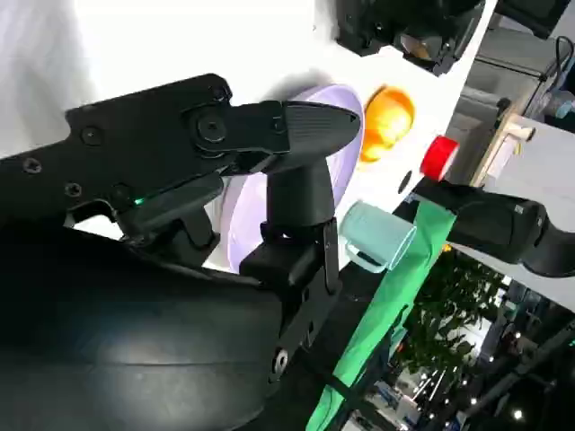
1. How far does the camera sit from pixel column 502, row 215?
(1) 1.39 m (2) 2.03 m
(1) 1.39 m
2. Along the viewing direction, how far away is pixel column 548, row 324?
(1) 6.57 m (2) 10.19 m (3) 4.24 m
(3) 4.24 m
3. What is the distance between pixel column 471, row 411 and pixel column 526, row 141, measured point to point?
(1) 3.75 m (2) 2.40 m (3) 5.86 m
(1) 3.75 m
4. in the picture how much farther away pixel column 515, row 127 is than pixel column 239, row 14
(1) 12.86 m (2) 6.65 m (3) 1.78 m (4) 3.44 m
(3) 1.78 m
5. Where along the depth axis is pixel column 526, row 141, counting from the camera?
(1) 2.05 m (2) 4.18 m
(1) 2.05 m
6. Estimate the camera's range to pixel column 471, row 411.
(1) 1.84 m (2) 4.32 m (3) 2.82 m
(2) 4.32 m
